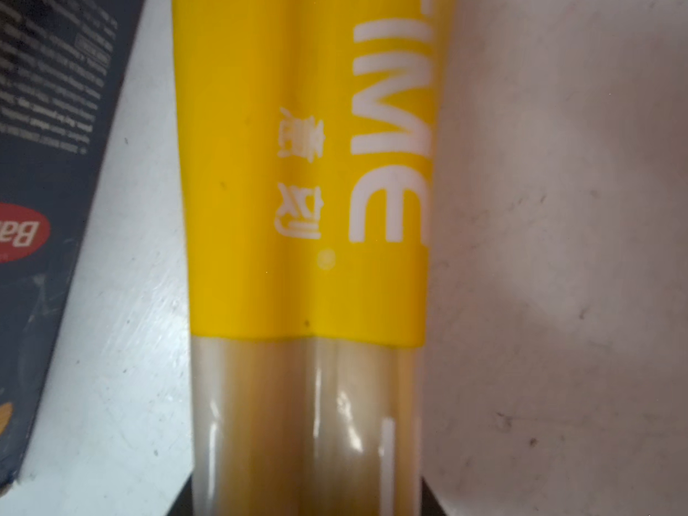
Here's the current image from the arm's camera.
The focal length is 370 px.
the point at column 645, row 380 observed depth - 0.11 m
camera range to the point at column 66, row 366 - 0.13 m
the point at column 580, row 328 camera distance - 0.11 m
depth of the point at column 586, row 219 - 0.11 m
straight-line distance the point at column 645, row 380 to the point at column 586, row 219 - 0.04 m
